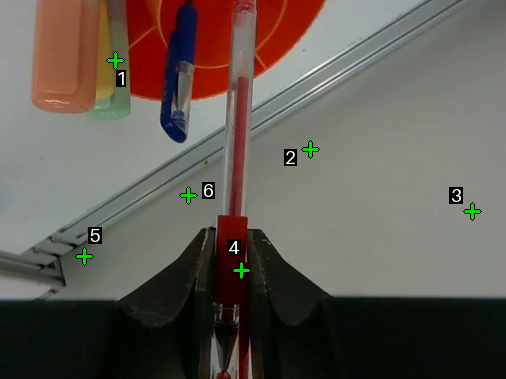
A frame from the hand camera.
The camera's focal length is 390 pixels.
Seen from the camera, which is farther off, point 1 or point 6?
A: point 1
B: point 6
B
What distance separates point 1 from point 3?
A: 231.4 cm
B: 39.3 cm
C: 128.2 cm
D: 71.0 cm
B
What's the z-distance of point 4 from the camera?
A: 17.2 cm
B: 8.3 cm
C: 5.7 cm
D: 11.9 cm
D
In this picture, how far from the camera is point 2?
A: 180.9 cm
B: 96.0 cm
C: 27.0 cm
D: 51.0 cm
D
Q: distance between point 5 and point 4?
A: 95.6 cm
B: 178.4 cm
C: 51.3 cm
C
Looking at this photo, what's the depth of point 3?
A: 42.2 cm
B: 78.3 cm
A
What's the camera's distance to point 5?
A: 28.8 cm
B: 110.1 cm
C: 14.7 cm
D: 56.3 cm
D
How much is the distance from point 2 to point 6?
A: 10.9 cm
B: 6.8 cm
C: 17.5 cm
C
